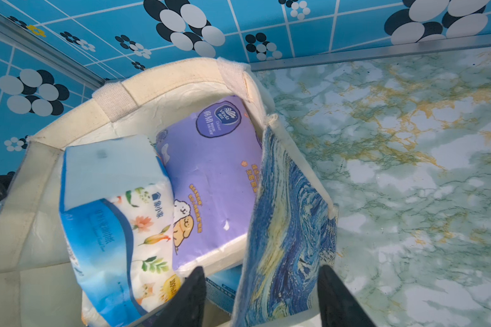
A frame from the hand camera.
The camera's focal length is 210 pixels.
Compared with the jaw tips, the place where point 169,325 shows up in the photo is lower.
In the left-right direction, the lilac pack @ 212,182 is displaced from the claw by 3 centimeters left.
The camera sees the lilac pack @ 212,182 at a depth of 16 centimeters.
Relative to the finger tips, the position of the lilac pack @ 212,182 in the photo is higher.
